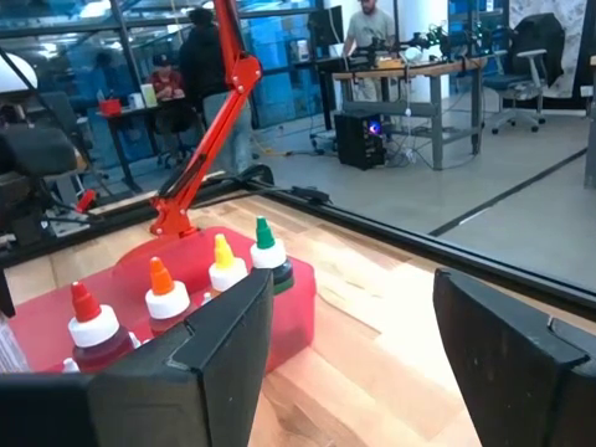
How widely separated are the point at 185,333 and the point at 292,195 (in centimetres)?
62.7

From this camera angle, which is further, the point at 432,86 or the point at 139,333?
the point at 432,86

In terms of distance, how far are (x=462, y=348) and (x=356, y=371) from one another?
24.9 cm

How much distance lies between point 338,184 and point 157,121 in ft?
5.547

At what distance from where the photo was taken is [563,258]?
5.879ft

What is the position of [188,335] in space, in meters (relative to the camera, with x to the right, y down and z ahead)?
(-0.019, 0.019, 0.070)

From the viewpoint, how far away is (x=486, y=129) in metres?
4.036

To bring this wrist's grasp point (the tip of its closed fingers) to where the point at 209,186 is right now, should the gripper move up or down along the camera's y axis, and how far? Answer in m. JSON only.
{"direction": "up", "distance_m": 0.090}

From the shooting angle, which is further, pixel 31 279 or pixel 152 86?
pixel 152 86

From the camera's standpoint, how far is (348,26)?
3.343 metres

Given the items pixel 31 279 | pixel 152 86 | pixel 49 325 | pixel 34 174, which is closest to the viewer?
pixel 34 174

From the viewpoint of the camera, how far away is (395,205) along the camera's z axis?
2.696 m

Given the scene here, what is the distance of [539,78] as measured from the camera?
12.156 feet

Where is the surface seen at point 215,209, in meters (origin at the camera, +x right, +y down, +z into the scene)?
(-0.145, -0.025, 0.728)

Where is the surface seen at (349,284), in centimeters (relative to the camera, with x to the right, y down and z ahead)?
(5.7, 6.7, 43.7)

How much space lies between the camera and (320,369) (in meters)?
0.327

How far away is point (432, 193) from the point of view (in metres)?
2.787

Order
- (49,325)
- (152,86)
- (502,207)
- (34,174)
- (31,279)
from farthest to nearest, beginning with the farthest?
(152,86) → (502,207) → (31,279) → (49,325) → (34,174)

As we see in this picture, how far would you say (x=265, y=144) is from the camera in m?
4.518

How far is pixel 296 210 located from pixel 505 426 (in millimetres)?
596

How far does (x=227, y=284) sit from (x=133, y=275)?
175 millimetres

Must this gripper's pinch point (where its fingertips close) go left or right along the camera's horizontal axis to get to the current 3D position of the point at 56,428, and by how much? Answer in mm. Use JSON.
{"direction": "left", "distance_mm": 39}

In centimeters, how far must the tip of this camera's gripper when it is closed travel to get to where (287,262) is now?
22.4

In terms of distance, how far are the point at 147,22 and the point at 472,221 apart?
3.243 m

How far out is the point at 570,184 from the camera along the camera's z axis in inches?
101.68

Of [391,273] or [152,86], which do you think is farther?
[152,86]

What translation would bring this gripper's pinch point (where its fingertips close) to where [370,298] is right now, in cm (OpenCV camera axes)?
(5.7, 5.7, 29.7)
